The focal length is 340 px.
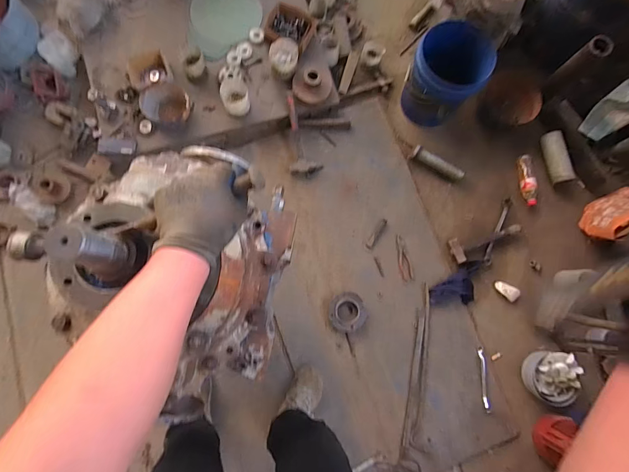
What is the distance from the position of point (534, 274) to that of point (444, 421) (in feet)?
2.307

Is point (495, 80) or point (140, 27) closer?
point (140, 27)

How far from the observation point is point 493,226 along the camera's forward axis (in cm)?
144.5

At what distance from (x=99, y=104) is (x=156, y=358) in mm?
1334

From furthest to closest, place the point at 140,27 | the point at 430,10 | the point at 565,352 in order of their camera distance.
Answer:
the point at 430,10, the point at 140,27, the point at 565,352

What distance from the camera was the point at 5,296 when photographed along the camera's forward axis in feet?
4.207

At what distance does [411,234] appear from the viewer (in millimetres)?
1430

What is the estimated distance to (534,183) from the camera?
4.750 ft

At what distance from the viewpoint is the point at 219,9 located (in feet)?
4.899

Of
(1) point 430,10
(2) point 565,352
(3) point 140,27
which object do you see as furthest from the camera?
(1) point 430,10

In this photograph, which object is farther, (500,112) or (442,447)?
(500,112)

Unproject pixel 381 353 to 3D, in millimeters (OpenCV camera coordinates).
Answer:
(265, 463, 1347)

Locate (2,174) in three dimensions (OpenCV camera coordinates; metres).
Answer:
(-1.231, -0.244, 1.350)

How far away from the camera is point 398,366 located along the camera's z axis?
1.338 meters

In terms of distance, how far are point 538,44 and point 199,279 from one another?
1.856 metres

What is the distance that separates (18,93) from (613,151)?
2.540m

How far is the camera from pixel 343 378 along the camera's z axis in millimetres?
1319

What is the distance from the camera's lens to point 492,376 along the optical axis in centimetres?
140.6

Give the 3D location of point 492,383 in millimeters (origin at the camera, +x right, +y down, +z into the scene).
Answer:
(728, 603, 1398)

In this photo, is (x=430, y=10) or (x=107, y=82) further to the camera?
(x=430, y=10)

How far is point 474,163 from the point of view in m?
1.468

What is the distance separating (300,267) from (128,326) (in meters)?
1.074

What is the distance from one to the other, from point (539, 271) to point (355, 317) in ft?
2.607
